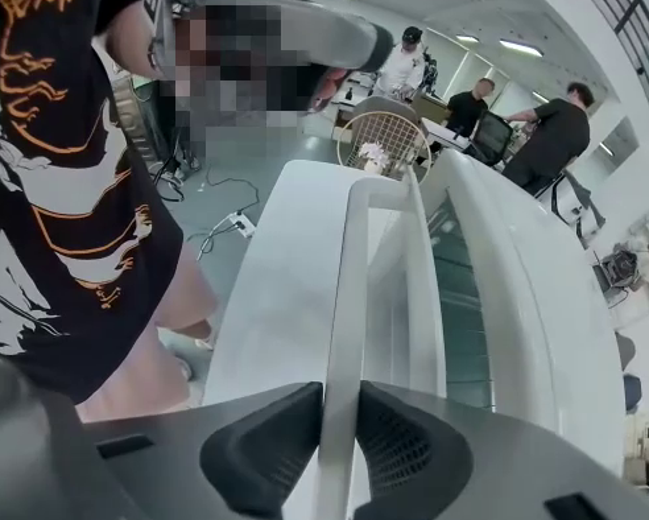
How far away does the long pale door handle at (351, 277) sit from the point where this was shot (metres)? 0.11
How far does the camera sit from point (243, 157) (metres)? 1.90
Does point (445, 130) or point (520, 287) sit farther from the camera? point (445, 130)
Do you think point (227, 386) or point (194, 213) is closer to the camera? point (227, 386)
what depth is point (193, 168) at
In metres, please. 1.72
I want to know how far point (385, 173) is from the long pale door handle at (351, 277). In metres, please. 1.15
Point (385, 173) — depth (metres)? 1.08
